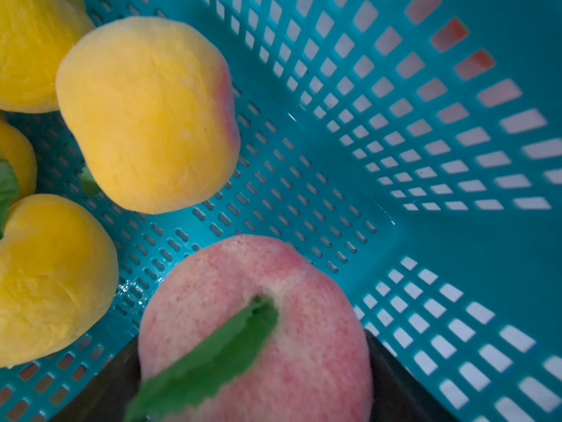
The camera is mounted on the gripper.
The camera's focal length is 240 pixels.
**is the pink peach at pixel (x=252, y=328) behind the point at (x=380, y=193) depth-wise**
no

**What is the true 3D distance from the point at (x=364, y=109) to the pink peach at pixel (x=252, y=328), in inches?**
3.7 in

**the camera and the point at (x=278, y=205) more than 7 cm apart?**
yes

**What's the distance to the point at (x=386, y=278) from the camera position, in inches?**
6.1 in

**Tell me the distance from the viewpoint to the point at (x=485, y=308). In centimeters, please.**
11.3 cm

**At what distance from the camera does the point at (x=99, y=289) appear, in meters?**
0.114 m

